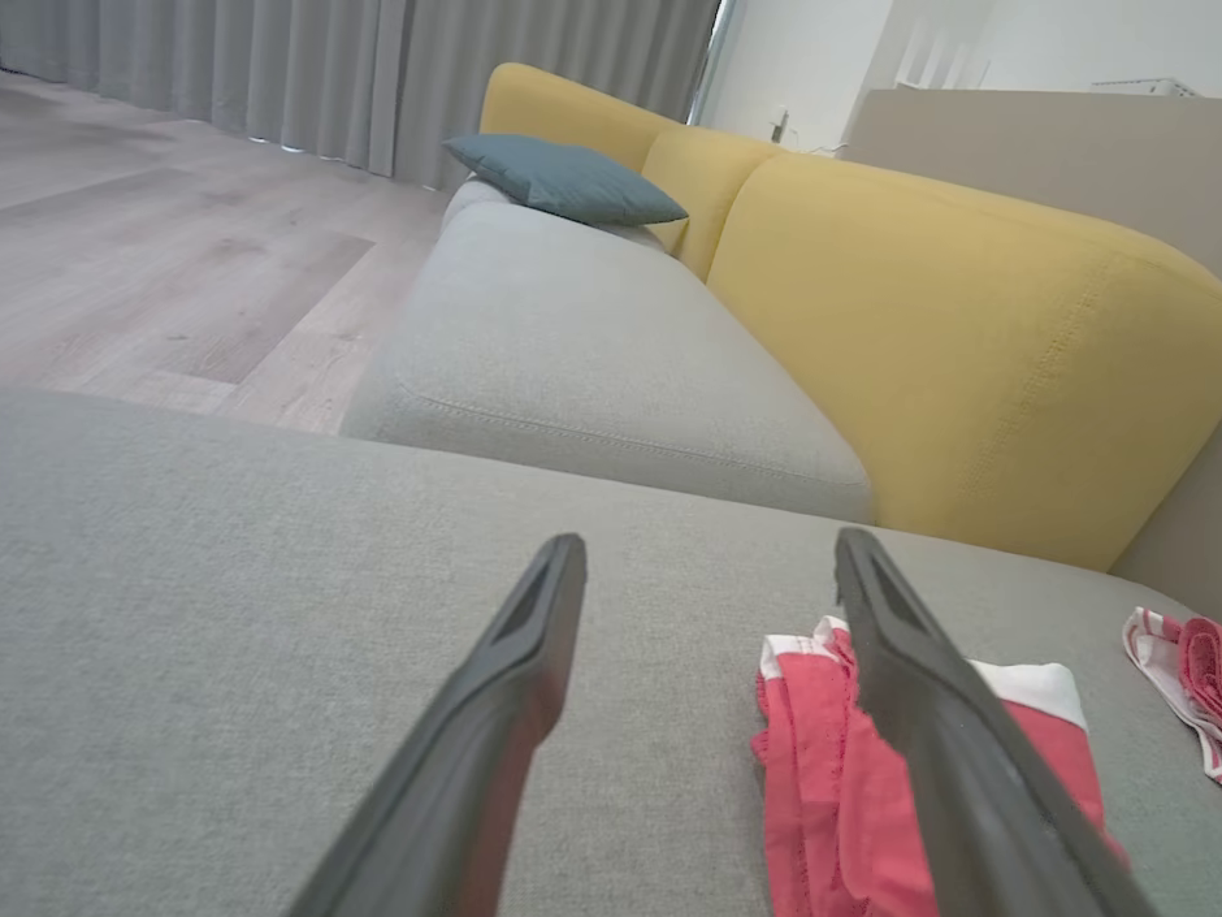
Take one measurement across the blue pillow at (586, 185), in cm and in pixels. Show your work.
Physical span ≈ 65.4 cm
Edge pixels: (446, 144), (687, 216)
Span in the image = √((687 - 446)² + (216 - 144)²) = 252 px
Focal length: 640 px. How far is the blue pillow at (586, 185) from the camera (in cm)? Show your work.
Depth = focal length · physical span / span in the image = 640 · 65.4 / 252 = 166.1 cm
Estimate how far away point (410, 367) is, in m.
0.585
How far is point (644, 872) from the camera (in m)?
0.210
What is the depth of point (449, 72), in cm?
302.0
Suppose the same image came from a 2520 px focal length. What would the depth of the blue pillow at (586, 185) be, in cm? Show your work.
Depth = focal length · physical span / span in the image = 2520 · 65.4 / 252 = 654.0 cm
